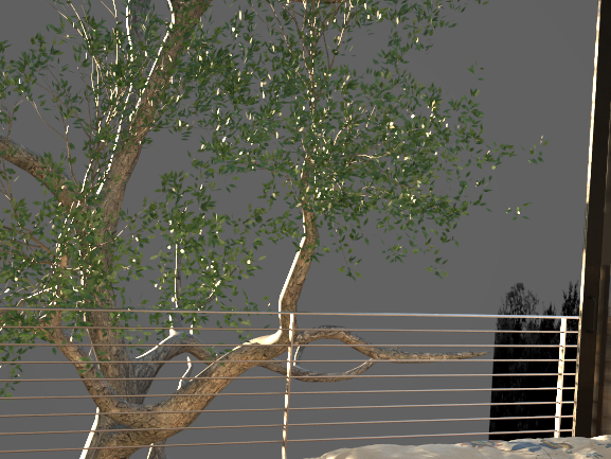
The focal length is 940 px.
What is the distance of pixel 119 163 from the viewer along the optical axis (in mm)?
12652

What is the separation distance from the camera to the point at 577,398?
4221 mm

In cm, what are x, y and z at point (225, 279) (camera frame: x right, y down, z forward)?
(-68, 43, 819)

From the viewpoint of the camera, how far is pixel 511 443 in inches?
119

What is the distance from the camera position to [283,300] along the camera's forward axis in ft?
33.9

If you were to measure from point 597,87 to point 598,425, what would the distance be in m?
1.57

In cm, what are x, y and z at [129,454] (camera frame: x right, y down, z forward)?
(-221, 284, 1225)

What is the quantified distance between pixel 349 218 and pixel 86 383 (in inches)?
197

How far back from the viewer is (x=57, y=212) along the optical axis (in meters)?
7.12

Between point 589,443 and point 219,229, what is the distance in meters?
4.94

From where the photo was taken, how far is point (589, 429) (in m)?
4.24

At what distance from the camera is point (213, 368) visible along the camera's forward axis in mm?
11531

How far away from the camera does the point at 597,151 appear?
419 centimetres

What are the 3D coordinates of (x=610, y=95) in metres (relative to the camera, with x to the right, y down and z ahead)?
(1.41, -0.62, 4.20)

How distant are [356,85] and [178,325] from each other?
7422 millimetres

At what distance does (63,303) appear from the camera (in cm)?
726

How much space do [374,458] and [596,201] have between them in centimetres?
197
